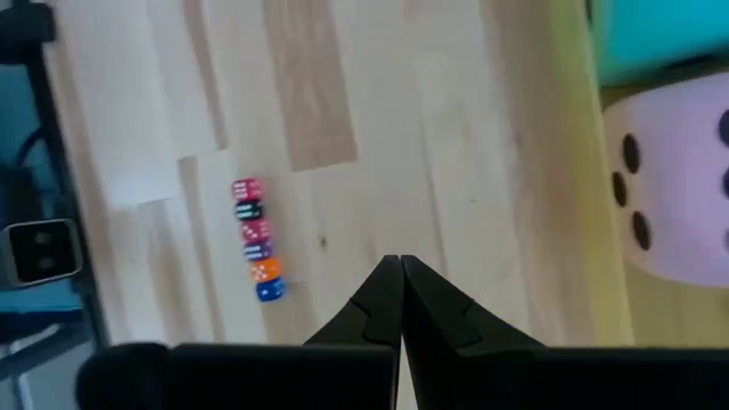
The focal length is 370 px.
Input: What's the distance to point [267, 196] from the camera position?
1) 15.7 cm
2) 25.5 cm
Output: 2
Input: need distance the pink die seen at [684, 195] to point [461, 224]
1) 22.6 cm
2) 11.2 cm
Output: 2
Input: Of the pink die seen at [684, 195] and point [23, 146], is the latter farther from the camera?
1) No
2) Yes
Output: 2
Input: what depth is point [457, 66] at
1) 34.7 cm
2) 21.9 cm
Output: 2
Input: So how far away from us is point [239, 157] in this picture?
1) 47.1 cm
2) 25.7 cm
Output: 2
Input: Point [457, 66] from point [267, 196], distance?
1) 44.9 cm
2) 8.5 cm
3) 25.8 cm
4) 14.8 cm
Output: 4
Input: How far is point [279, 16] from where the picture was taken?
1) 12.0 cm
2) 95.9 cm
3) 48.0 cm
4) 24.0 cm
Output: 4
